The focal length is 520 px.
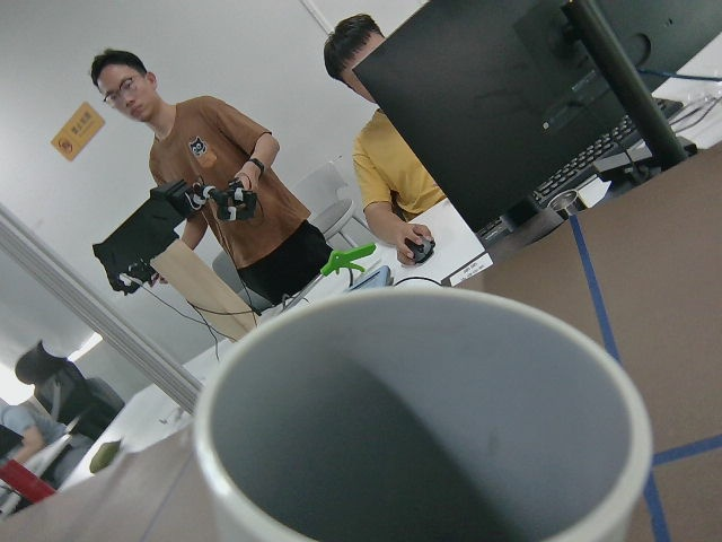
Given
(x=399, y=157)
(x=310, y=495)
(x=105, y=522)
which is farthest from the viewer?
(x=399, y=157)

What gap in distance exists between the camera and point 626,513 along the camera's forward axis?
8.4cm

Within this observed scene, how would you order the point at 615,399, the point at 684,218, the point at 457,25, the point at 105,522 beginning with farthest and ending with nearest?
the point at 105,522 → the point at 457,25 → the point at 684,218 → the point at 615,399

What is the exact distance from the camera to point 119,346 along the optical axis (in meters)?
1.010

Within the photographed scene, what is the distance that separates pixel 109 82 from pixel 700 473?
2.143m

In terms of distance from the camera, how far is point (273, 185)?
6.875ft

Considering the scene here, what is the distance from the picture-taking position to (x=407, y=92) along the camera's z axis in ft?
2.410

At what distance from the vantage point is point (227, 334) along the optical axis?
181.9 cm

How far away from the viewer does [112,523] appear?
101.6 centimetres

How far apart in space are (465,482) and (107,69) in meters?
2.176

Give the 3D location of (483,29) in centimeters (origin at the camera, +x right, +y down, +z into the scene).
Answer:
(16.7, -33.0, 71.9)

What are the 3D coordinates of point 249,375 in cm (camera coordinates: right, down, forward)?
(-2.6, 2.5, 12.1)

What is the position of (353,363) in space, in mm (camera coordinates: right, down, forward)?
(-2, 25, 142)

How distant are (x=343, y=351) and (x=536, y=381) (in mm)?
49

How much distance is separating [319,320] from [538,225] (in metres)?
0.788

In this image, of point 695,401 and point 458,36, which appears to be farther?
point 458,36

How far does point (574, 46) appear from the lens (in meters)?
0.747

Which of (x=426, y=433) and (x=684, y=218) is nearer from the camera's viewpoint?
(x=426, y=433)

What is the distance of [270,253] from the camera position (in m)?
2.065

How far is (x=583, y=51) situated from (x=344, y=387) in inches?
30.34

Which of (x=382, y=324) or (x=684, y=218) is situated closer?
(x=382, y=324)

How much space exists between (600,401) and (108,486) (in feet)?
4.437

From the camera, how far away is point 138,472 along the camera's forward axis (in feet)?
3.763
